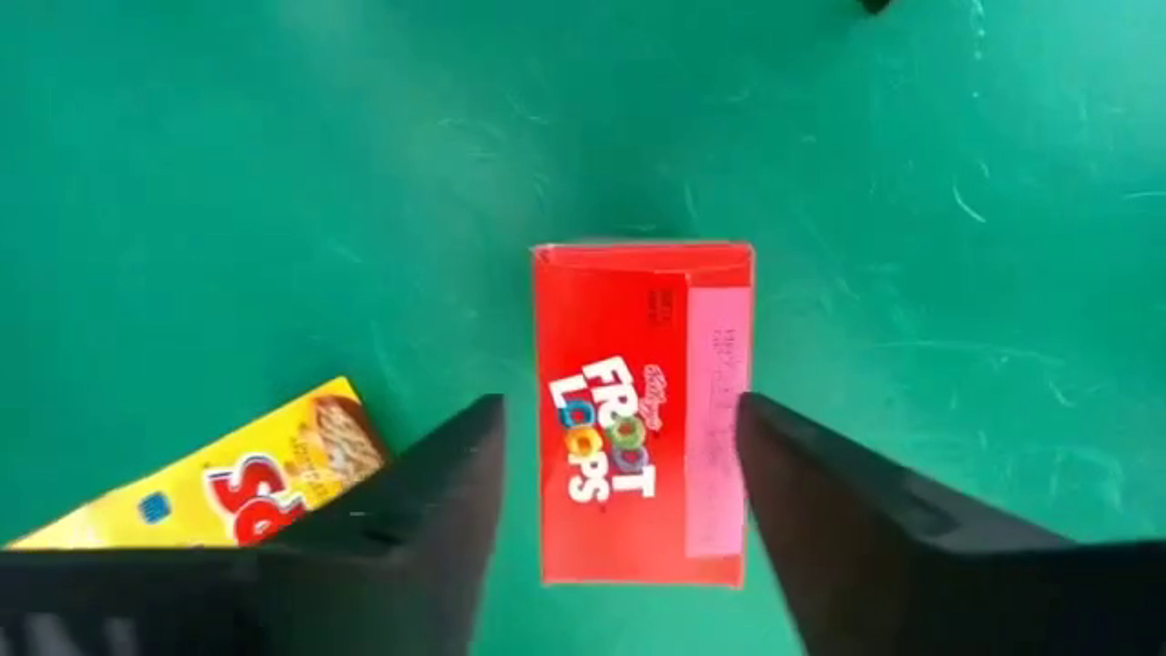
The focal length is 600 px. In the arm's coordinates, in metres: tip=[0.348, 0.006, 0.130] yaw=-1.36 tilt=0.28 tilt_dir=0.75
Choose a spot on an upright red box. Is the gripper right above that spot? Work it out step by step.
Upright red box: pixel (642, 410)
Going straight down, the gripper lands at: (638, 414)
Error right in the picture ≈ 0.000 m
Error up in the picture ≈ 0.001 m
Picture right, in the arm's axes = (cos(yaw), sin(yaw)) = (cos(-1.36), sin(-1.36)) = (0.209, -0.978)
Picture up, in the arm's axes = (-sin(yaw), cos(yaw)) = (0.978, 0.209)
Move = error right × picture right + error up × picture up = 0.000 × (0.209, -0.978) + 0.001 × (0.978, 0.209) = (0.001, 0.000) m
Goal = tip + move = (0.348, 0.006) + (0.001, 0.000) = (0.349, 0.006) m
Length of the move = √(0.001² + 0.000²) = 0.001 m
Lined up (within 0.02 m)? 0.001 < 0.02, so yes
